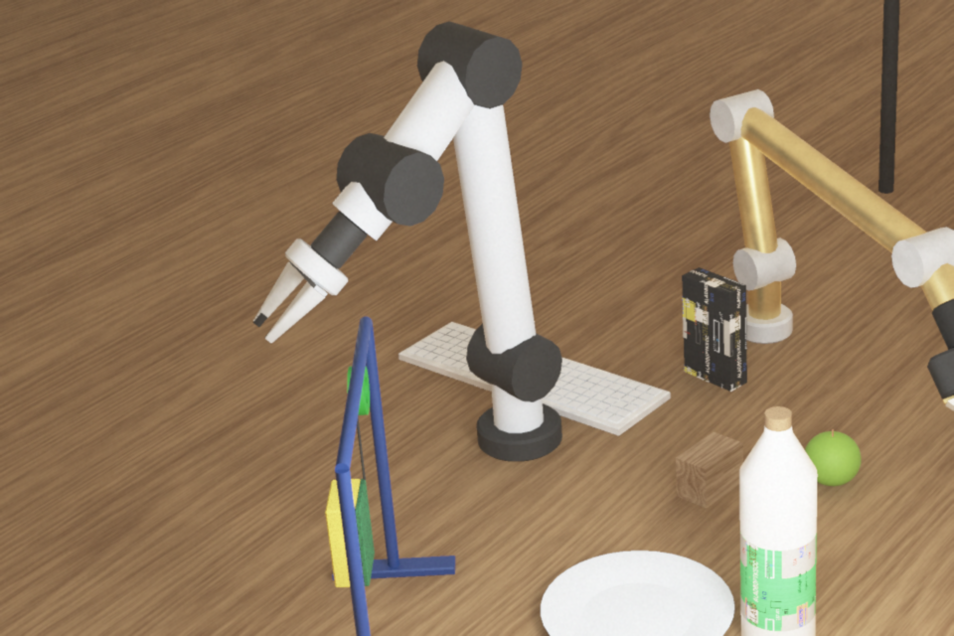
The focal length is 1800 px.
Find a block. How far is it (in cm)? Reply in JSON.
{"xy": [709, 469], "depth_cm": 241.0}
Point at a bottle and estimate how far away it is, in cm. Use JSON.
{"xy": [778, 533], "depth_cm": 205.3}
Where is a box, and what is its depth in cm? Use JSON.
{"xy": [715, 328], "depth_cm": 268.3}
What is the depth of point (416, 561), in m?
2.35
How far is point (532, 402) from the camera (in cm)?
256.4
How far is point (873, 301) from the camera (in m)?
2.94
